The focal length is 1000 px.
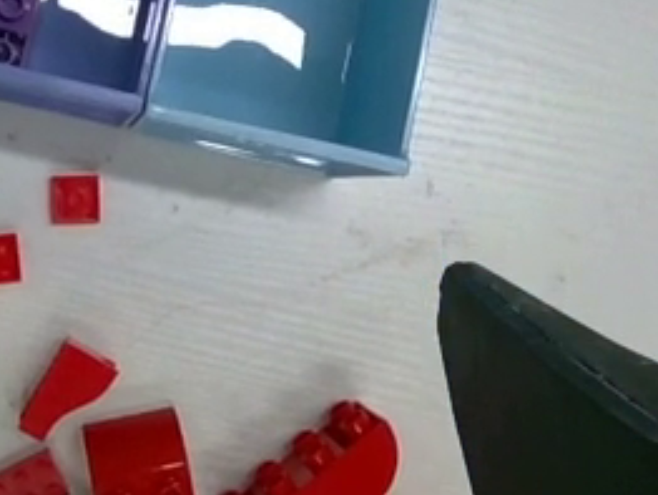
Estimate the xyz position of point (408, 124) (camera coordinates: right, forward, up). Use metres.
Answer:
(0.021, 0.279, 0.034)

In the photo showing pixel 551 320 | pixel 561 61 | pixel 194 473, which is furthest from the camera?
pixel 561 61

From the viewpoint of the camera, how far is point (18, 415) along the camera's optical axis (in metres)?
0.32

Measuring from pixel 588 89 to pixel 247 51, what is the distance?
0.13 meters

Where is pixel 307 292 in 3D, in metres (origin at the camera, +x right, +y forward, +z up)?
(-0.008, 0.346, -0.015)

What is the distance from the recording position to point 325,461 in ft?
1.06

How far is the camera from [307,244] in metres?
0.35

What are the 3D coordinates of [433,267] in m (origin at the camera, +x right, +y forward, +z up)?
(0.035, 0.358, -0.006)

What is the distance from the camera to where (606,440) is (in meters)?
0.10

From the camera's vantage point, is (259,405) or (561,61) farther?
(561,61)

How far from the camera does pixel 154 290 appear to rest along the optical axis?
33.3cm

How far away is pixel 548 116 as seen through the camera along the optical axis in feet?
1.20

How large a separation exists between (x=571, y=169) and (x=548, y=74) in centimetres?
3.5

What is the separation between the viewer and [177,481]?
0.32 metres

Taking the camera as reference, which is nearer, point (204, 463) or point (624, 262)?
point (204, 463)

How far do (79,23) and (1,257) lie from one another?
0.08 m

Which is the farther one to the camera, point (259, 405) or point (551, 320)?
point (259, 405)

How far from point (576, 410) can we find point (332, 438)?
23.8cm

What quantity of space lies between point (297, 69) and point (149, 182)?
0.209 feet

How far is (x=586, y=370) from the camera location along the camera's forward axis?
0.344ft

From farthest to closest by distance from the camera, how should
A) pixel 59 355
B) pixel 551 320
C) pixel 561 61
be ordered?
pixel 561 61, pixel 59 355, pixel 551 320

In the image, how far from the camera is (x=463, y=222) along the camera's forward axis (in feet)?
1.18

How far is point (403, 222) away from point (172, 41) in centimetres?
10.2
